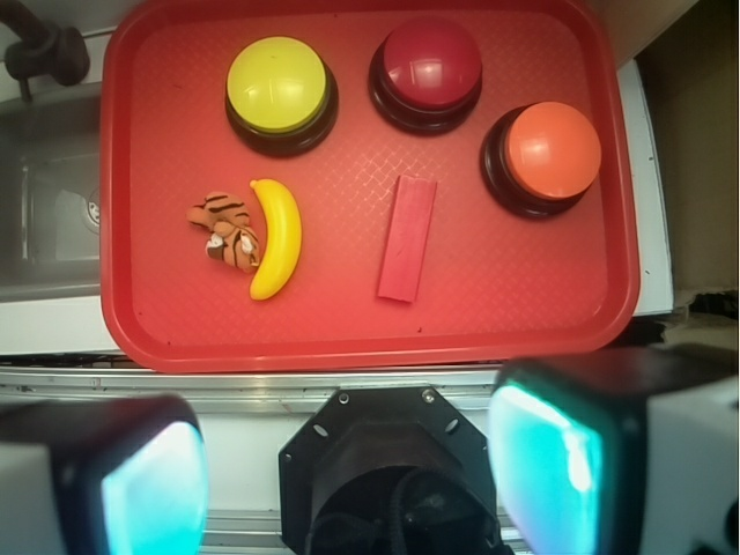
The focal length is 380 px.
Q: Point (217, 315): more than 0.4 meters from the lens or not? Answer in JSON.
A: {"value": false}
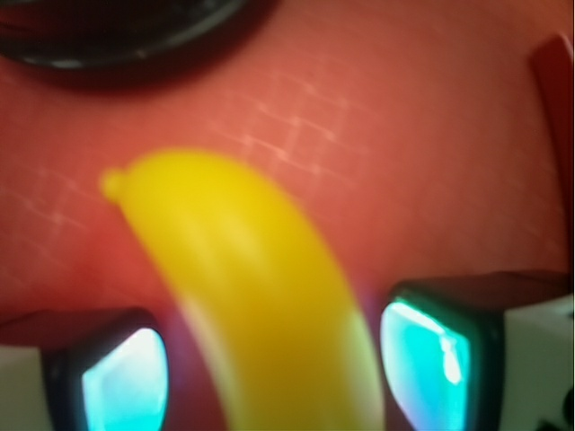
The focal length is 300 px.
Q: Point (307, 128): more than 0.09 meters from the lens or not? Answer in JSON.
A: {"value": false}
